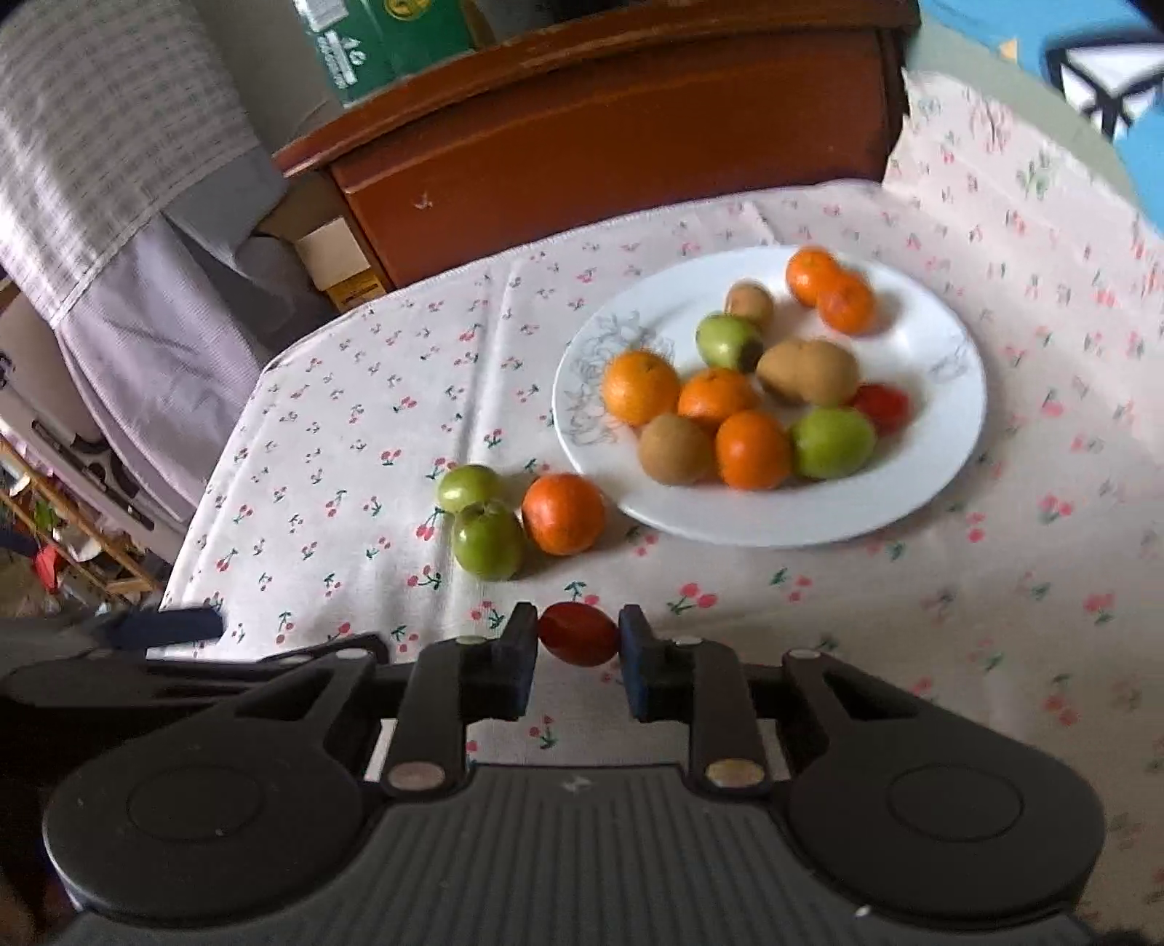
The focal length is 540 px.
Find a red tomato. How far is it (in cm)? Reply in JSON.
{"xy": [580, 633], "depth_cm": 13.5}
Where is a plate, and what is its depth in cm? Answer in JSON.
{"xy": [938, 452], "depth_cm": 17.6}
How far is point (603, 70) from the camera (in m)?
0.288
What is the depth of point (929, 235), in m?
0.280
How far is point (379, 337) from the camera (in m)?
0.396
